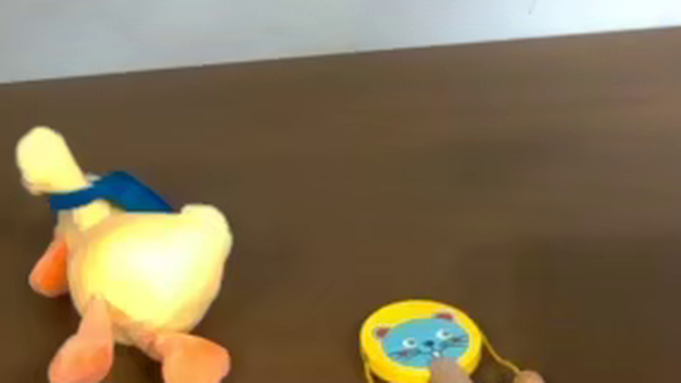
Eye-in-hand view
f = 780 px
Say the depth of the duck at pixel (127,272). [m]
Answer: It's roughly 0.321 m from the lens.
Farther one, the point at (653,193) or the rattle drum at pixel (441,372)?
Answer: The point at (653,193) is further away.
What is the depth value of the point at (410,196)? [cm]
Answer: I'd estimate 45.2 cm.
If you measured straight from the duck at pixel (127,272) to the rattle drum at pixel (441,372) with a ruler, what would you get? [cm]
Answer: Around 13.6 cm, point to point.
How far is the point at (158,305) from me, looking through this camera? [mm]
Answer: About 325 mm from the camera.
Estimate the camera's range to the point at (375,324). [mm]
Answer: Roughly 346 mm from the viewpoint.
